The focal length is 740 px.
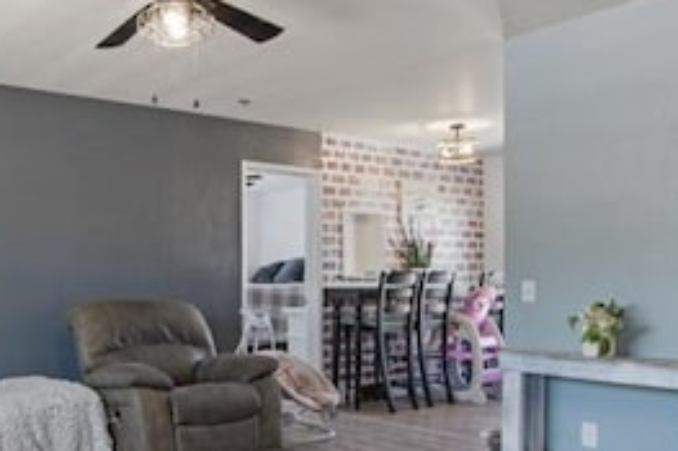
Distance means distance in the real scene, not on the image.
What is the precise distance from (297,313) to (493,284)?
2337 millimetres

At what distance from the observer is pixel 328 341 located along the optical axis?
6675 mm

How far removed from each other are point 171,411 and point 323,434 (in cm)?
156

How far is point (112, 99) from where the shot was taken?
535 centimetres

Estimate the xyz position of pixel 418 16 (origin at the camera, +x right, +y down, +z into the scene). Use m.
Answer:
(0.36, -1.05, 4.06)

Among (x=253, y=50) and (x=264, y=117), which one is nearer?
(x=253, y=50)

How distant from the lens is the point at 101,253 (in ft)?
17.2

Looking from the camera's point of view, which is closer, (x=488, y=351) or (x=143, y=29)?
(x=143, y=29)

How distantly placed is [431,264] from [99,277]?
3.94m

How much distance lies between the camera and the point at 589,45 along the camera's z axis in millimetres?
4207

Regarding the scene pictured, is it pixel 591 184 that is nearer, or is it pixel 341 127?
pixel 591 184

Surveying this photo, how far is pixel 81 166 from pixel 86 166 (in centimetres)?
4

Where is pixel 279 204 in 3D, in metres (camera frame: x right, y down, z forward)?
(-0.66, -0.21, 7.81)

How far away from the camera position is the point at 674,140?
3925mm

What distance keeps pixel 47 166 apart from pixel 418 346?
356 centimetres

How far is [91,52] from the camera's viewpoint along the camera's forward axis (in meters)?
4.20

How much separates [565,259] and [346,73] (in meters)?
1.81

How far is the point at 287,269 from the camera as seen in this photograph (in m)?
6.89

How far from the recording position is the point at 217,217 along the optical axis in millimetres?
6059

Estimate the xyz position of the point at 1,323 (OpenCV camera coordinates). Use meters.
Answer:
(-2.28, 0.66, 4.65)

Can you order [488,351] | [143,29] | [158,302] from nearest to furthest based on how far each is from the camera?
[143,29] → [158,302] → [488,351]

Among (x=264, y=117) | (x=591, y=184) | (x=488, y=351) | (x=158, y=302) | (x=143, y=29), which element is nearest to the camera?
(x=143, y=29)

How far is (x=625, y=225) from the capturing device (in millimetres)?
4054
